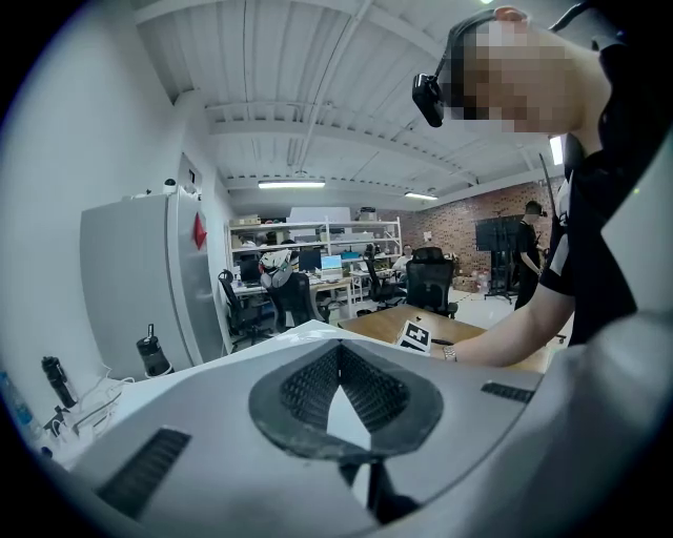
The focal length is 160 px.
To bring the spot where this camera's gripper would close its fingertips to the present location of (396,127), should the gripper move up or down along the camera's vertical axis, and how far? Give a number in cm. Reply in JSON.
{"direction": "up", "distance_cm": 195.7}

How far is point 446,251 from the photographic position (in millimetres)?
4112

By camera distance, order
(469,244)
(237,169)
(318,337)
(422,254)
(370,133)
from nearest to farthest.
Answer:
(318,337) < (422,254) < (370,133) < (237,169) < (469,244)

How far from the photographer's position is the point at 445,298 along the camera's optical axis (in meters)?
1.411

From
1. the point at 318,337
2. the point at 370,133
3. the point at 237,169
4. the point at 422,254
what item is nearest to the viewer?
the point at 318,337

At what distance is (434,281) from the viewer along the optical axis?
4.910 feet

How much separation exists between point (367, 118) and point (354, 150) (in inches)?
29.83

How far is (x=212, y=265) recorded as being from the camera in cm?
157.3

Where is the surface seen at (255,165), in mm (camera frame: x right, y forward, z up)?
(-1487, 2445, 1767)

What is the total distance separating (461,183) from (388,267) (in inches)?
122.61

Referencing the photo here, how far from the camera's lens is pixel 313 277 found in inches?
106.99

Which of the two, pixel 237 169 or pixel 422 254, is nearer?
pixel 422 254

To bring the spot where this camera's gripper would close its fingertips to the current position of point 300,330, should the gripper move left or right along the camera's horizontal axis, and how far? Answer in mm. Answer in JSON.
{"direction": "left", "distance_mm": 98}

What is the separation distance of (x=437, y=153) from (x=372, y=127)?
4.808 ft

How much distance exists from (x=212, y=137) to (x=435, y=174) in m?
4.270

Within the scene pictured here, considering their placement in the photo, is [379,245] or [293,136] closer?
[293,136]

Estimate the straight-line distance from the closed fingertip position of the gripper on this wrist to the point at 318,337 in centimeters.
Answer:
25.4

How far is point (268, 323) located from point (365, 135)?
129.57 inches

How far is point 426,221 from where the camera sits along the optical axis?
459.6 cm

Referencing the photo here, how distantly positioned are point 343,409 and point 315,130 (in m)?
2.438

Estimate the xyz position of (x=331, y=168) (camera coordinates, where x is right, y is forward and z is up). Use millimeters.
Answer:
(-102, 2948, 1903)

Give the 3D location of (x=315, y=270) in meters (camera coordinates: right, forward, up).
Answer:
(-0.378, 2.863, -0.149)

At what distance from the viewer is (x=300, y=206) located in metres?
3.595

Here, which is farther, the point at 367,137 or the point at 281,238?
the point at 281,238

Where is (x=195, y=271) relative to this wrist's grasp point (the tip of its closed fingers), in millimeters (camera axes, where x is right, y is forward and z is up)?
(-665, 484, 10)

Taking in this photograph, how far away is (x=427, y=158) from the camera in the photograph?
235.5 centimetres

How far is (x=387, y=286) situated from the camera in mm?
2614
